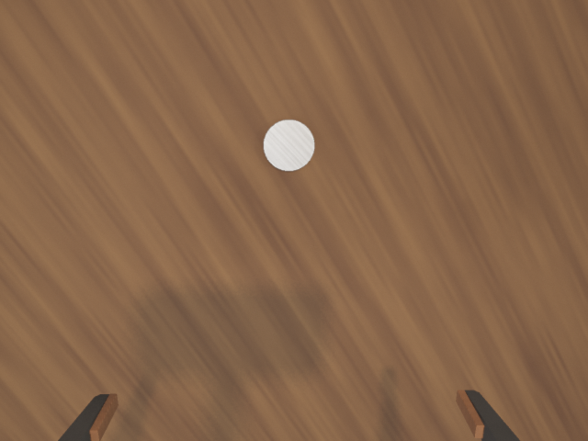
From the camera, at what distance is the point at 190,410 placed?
0.247m

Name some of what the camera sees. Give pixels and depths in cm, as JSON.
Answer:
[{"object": "coin", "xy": [288, 145], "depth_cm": 20.9}]

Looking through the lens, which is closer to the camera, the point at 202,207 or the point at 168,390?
the point at 202,207

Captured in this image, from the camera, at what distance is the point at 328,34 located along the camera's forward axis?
0.653 ft

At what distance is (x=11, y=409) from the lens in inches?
9.56

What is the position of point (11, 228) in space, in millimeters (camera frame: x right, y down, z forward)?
(-129, 4, 217)

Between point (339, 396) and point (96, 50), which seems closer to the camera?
point (96, 50)

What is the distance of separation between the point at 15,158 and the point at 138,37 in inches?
3.01

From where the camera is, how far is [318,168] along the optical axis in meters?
0.215

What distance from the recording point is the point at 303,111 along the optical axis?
0.208m

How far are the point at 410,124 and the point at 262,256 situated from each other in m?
0.091

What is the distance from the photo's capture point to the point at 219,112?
206mm

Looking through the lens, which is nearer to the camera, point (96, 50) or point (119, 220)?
point (96, 50)

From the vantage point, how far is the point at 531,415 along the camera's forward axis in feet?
0.844

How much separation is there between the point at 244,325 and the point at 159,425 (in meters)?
0.074

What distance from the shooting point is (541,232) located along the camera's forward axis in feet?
0.748

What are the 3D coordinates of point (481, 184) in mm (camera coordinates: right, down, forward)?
(87, -17, 220)
